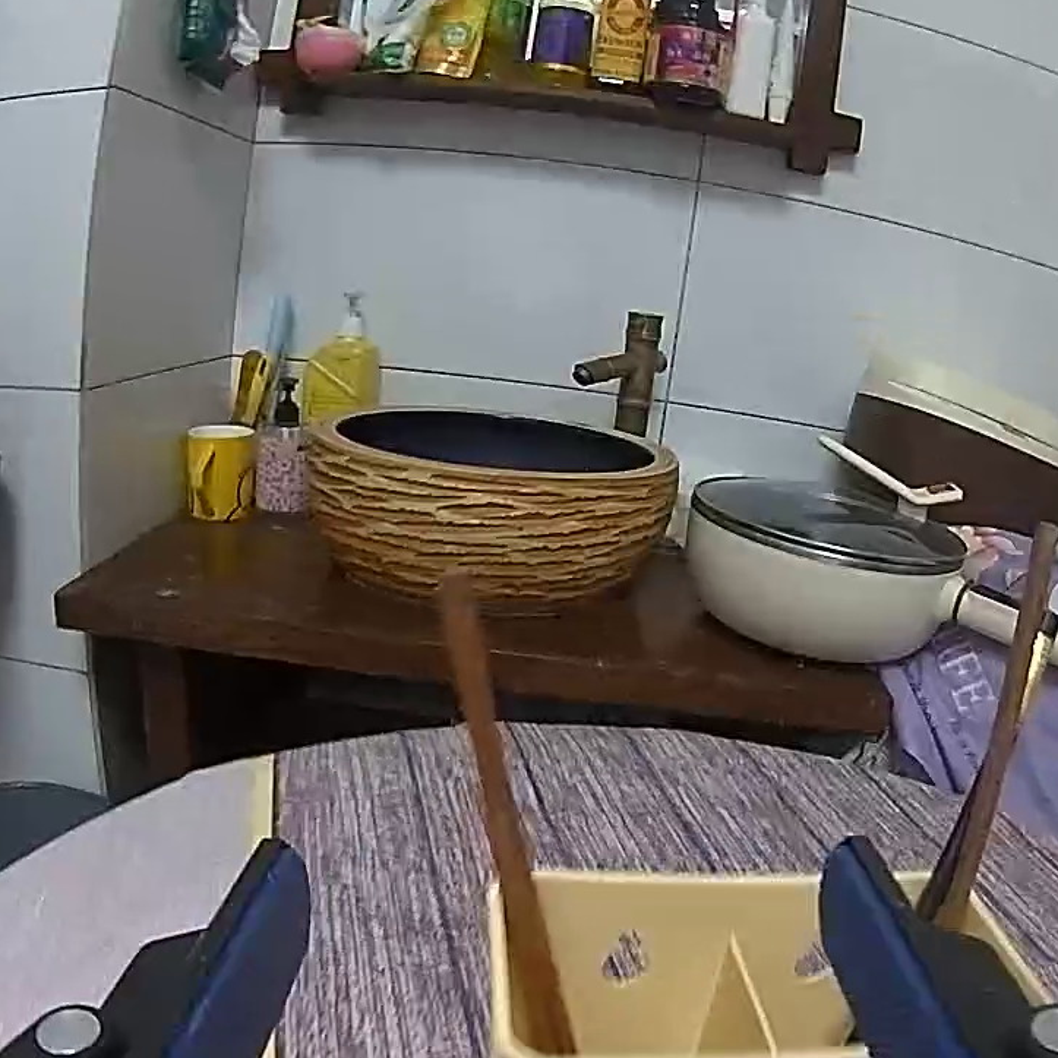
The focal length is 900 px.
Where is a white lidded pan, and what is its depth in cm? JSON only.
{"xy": [817, 586], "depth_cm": 77.0}
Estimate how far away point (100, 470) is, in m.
0.83
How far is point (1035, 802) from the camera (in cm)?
72.7
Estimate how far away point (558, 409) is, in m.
1.17
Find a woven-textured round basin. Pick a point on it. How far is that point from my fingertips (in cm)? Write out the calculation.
Where the fingertips would meet: pixel (558, 844), depth ≈ 13.1 cm
Woven-textured round basin: pixel (495, 507), depth ≈ 76.7 cm
Forward = object depth - fingertip depth = 76.7 - 13.1 = 63.6 cm
Right of the fingertips ≈ -5.5 cm
Down from the fingertips ≈ -12.3 cm
Total distance = √(forward² + right² + down²) = √(63.6² + (-5.5)² + (-12.3)²) = 65.0 cm
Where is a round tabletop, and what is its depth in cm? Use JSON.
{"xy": [416, 878], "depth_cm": 45.6}
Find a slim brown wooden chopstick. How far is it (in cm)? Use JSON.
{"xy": [495, 777], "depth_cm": 22.2}
